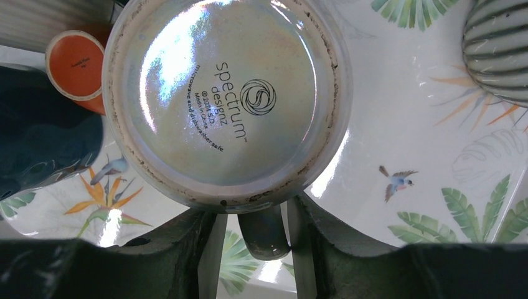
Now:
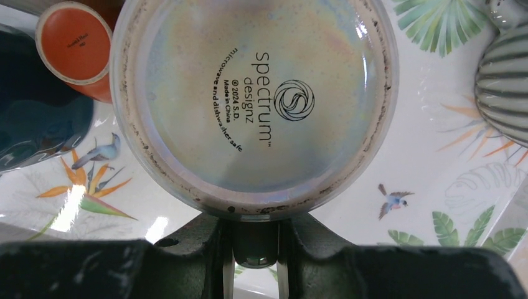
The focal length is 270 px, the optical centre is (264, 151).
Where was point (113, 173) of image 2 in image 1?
[126, 184]
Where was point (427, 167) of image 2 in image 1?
[427, 143]
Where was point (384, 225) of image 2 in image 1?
[392, 207]
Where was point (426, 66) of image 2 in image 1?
[407, 42]
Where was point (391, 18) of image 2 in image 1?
[364, 2]
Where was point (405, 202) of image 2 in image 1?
[410, 182]
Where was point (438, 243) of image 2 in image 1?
[454, 221]
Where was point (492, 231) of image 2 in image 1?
[512, 202]
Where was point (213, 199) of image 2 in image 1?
moved
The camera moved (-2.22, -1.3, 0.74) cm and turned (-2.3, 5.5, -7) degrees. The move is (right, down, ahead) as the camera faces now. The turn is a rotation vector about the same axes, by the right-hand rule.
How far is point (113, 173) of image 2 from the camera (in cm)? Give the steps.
Match in image 1: (126, 184)
Lens distortion: small
Without the rotation = (126, 184) rotated by (2.3, -5.5, 7) degrees = (89, 155)
Disparity in x = 89 - 113 = -24 px
Pixels from centre = 89 - 264 = -175 px
Depth = (focal length · move right - pixels from centre · move ahead) / disparity = (270 · (-2.22) - (-175) · 0.74) / (-24) = (-599.4 - (-129.5)) / (-24) = -469.9 / (-24) = 19.6 cm
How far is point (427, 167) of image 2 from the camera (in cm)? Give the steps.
Match in image 1: (427, 143)
Lens distortion: small
Without the rotation = (427, 143) rotated by (2.3, -5.5, 7) degrees = (394, 150)
Disparity in x = 394 - 427 = -33 px
Pixels from centre = 394 - 264 = 130 px
Depth = (focal length · move right - pixels from centre · move ahead) / disparity = (270 · (-2.22) - 130 · 0.74) / (-33) = (-599.4 - 96.2) / (-33) = -695.6 / (-33) = 21.1 cm
